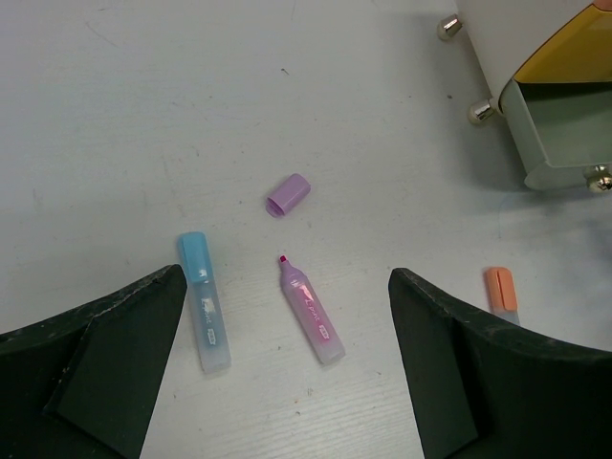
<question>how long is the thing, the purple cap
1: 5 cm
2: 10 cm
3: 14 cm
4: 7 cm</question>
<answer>1</answer>
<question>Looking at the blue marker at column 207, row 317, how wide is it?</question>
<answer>2 cm.</answer>
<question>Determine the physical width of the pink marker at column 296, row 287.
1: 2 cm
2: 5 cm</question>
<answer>1</answer>
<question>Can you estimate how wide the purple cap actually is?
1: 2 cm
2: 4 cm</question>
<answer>1</answer>
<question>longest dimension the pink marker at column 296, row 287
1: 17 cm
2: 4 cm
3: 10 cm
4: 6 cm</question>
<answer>3</answer>
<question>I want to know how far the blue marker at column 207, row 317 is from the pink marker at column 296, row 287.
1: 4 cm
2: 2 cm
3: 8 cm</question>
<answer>3</answer>
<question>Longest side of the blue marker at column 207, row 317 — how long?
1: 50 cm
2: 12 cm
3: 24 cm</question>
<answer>2</answer>
